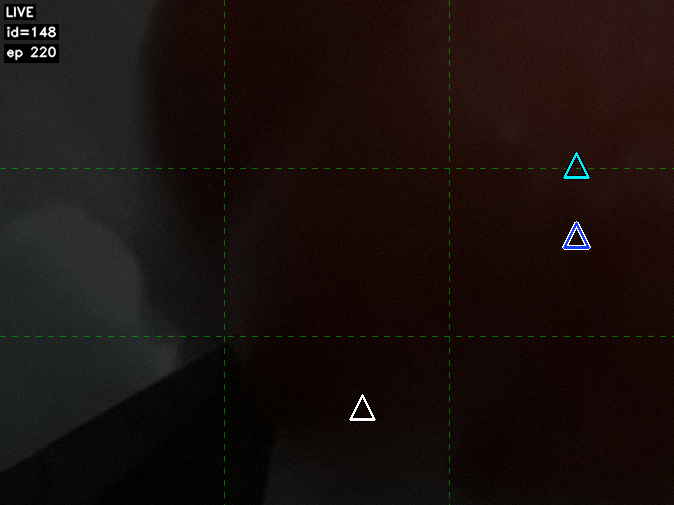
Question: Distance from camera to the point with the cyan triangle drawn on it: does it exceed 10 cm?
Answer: no

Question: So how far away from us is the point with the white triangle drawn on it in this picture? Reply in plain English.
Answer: The point with the white triangle drawn on it appears at a camera distance of 8.5 cm.

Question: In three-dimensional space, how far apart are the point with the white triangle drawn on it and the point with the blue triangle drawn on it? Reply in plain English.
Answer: A straight line from the point with the white triangle drawn on it to the point with the blue triangle drawn on it would be 2.8 cm long.

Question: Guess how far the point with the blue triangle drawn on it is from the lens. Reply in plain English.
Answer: The depth at the point with the blue triangle drawn on it is 6.7 cm.

